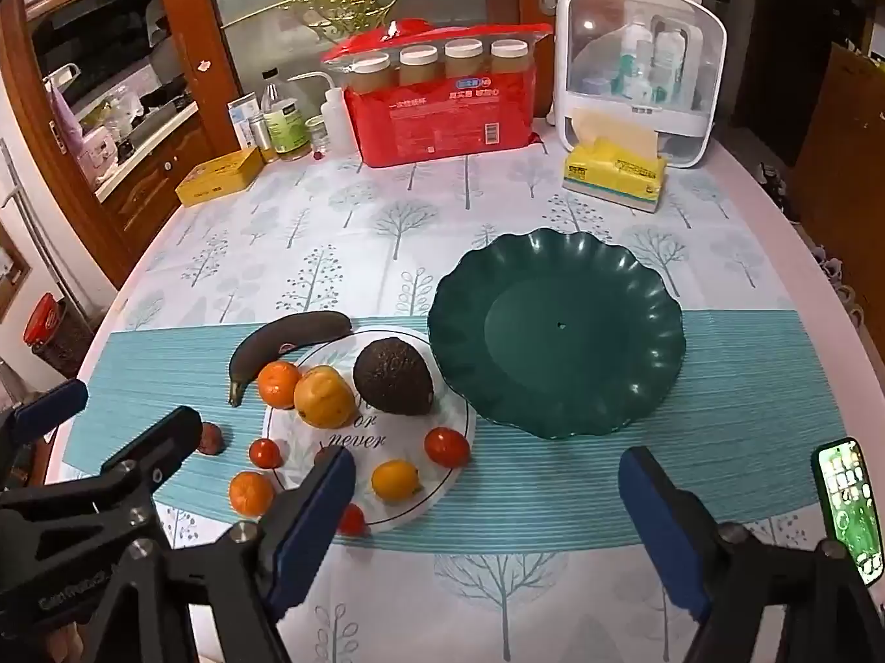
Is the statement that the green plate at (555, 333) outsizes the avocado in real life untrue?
no
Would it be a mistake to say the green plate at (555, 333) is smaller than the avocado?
yes
